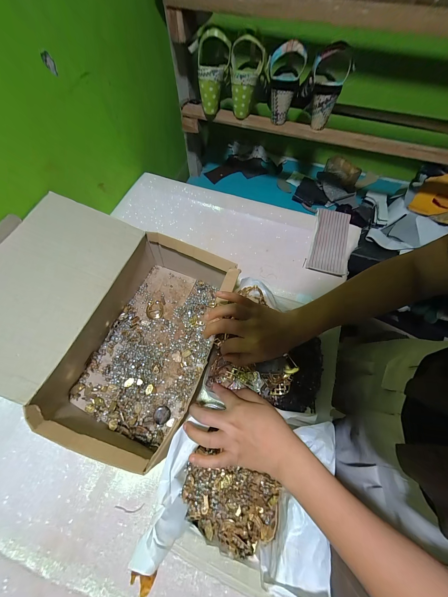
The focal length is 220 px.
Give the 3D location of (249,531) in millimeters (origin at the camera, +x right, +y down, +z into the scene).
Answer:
(34, 306, 290)

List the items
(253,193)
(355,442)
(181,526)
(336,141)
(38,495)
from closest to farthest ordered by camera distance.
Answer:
(181,526)
(38,495)
(355,442)
(336,141)
(253,193)

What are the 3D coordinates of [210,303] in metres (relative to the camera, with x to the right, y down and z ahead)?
(-0.028, 0.011, 0.469)

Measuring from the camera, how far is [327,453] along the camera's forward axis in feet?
0.994

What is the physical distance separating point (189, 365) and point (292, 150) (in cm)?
90.0

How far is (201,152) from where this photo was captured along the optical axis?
2.608 feet

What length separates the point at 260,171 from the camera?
2.901ft

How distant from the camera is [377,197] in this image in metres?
0.730

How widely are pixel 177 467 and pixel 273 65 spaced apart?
2.645 ft

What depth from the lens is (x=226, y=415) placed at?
0.285 metres

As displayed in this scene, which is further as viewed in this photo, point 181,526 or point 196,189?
point 196,189

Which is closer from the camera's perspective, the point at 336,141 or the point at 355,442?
the point at 355,442

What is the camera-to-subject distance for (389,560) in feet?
0.649

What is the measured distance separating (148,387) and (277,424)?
0.233 meters

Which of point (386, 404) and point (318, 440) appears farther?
point (386, 404)

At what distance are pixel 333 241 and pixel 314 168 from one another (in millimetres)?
486

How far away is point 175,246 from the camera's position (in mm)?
417

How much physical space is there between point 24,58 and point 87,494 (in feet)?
2.179

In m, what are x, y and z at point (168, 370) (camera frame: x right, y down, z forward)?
(-0.104, 0.134, 0.413)

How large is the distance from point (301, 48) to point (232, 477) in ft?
2.543

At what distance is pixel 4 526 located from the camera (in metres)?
0.314

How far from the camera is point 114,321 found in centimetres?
43.8

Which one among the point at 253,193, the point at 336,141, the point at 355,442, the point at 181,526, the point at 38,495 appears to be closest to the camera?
the point at 181,526
